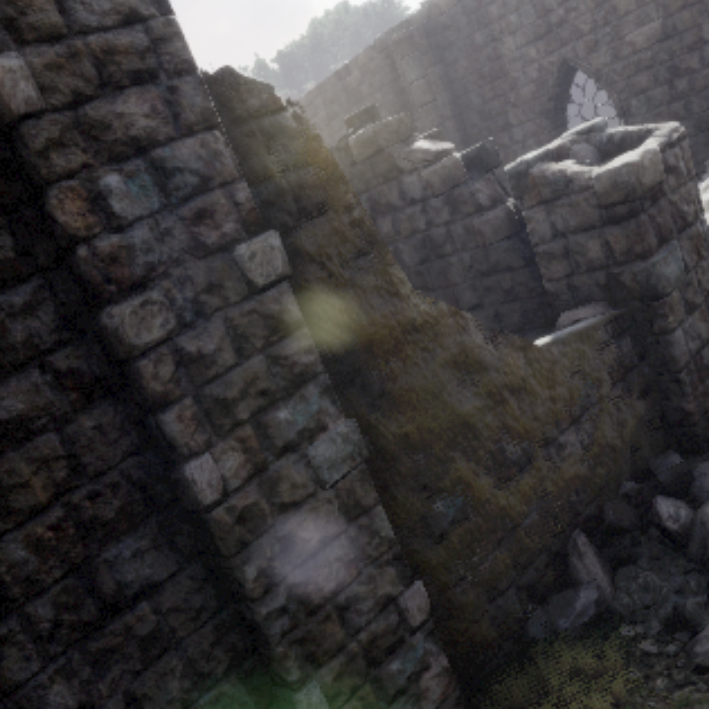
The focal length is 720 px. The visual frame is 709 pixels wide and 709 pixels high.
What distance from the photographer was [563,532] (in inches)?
282

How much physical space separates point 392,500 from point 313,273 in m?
1.92

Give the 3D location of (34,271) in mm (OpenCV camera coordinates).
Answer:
(-1919, -486, 4283)

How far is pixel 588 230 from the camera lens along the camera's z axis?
26.8ft

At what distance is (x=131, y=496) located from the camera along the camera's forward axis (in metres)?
4.49

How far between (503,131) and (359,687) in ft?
57.7

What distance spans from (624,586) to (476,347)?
8.84 ft

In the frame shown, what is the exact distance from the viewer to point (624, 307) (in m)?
8.22

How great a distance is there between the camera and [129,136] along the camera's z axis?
445 centimetres

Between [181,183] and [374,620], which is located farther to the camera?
[374,620]

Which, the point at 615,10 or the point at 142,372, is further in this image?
the point at 615,10

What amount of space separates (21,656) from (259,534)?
5.27 feet

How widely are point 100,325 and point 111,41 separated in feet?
5.57

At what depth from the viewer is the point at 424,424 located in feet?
20.0

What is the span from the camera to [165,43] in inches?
184

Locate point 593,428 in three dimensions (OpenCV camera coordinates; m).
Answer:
(2.47, 0.80, 7.60)

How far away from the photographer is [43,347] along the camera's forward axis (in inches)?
168

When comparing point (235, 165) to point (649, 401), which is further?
point (649, 401)

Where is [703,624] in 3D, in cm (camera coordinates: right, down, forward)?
(299, 234, 616)

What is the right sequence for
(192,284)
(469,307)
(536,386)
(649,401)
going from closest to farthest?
(192,284), (536,386), (649,401), (469,307)

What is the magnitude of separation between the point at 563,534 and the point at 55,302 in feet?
17.0

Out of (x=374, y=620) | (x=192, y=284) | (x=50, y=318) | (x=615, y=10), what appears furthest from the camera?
(x=615, y=10)

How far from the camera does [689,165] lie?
841cm
